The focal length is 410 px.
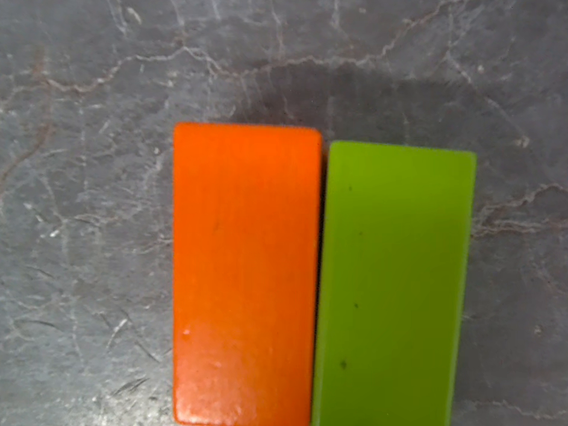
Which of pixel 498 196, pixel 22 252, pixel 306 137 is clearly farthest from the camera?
pixel 22 252

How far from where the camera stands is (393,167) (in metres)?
0.081

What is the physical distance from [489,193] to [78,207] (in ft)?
0.378

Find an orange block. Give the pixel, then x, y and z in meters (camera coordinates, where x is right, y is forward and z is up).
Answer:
(244, 275), at (-0.008, 0.086, -0.012)

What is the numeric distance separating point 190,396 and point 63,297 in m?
0.057

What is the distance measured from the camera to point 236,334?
0.086 meters

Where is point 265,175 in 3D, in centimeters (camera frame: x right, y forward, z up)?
(-0.3, 8.6, 0.7)

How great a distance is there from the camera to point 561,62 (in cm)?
10.4

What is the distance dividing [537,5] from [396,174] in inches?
2.65

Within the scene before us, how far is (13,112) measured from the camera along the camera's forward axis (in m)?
0.127

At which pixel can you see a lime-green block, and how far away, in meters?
[391,300], 0.080 meters

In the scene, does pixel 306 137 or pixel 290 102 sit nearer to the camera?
pixel 306 137

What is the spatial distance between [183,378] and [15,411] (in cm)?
7.2

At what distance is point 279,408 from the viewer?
0.085 m

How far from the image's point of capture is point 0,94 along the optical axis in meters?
0.127

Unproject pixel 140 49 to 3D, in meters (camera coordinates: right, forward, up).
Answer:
(-0.037, 0.121, 0.040)

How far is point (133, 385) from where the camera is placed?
122mm

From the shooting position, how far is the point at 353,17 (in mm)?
112

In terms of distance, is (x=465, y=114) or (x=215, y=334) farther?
(x=465, y=114)
